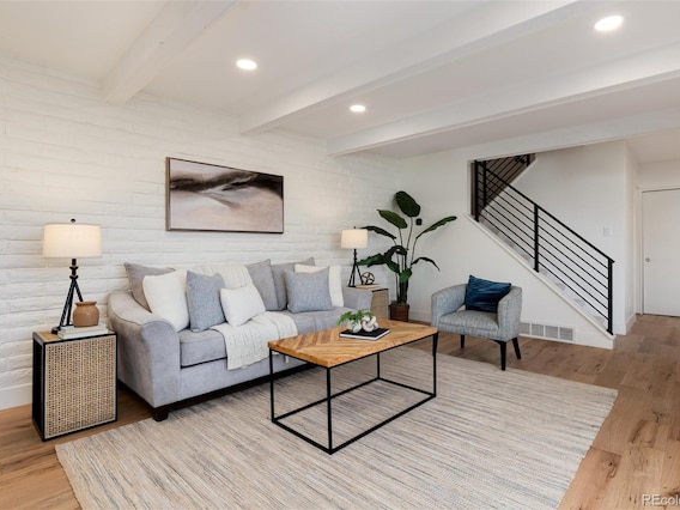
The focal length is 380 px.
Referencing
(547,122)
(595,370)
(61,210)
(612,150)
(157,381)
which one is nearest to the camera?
(157,381)

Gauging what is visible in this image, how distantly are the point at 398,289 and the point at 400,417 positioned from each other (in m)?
3.39

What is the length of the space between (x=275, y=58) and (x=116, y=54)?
111cm

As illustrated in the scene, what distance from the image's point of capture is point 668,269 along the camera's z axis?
19.3 ft

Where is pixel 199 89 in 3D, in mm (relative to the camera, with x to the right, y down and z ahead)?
(-1200, -1416, 3245)

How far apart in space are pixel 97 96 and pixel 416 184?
13.7 feet

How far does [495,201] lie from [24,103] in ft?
18.9

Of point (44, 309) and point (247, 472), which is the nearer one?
point (247, 472)

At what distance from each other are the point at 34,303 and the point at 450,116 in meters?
3.82

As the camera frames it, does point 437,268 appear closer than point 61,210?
No

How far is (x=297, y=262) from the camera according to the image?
4.44 metres

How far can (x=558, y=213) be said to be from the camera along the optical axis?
5.40m

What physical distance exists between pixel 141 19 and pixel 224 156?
65.3 inches

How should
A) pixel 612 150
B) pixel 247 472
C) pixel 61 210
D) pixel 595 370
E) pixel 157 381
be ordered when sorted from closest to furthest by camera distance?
pixel 247 472
pixel 157 381
pixel 61 210
pixel 595 370
pixel 612 150

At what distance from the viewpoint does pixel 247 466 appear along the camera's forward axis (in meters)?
1.96

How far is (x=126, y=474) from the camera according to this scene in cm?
188

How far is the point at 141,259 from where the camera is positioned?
3.29 metres

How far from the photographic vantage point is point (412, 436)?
225cm

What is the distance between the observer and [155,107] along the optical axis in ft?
11.0

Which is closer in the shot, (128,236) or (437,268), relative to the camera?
(128,236)

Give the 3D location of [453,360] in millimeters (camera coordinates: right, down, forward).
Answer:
(1097, 1026, 3706)

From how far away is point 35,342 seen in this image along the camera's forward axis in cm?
246

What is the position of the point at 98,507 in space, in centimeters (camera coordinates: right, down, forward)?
(-105, 109, 165)
